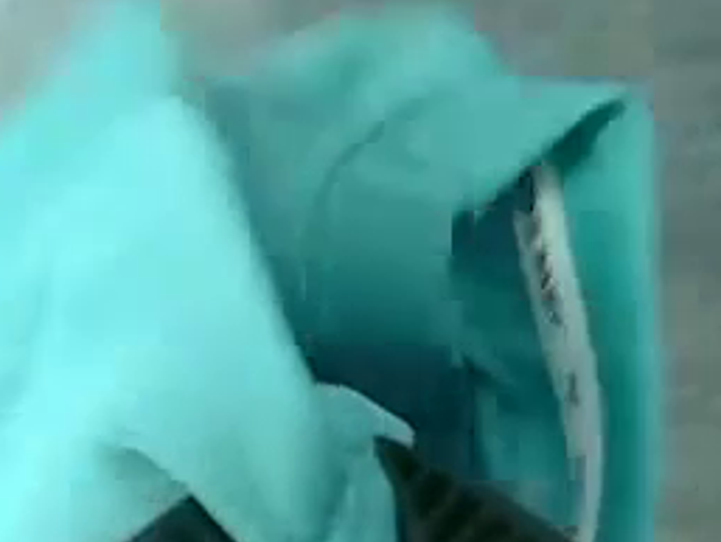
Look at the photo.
Q1. Camera-to-surface at (685, 167) range?
A. 12.2 centimeters
B. 26.8 centimeters
A1. B.

Q2. What's the distance from my viewpoint to the surface at (217, 512)?
A. 5.7 centimeters
B. 1.2 centimeters
C. 2.6 centimeters
D. 12.2 centimeters
A2. D.

Q3. I'd like to know which is nearer the camera: the surface at (444, 529) or the surface at (242, 7).
A. the surface at (444, 529)
B. the surface at (242, 7)
A3. A.

Q4. The surface at (251, 43) is how far from the camera?
A. 45.2 centimeters
B. 72.0 centimeters
C. 17.8 centimeters
D. 28.4 centimeters
A4. D.

Q5. Does the gap between the lens and the surface at (716, 512) exceed 45 centimeters?
A. Yes
B. No
A5. B.

Q6. The surface at (576, 60) is less than 46 centimeters from camera, true?
A. No
B. Yes
A6. B.

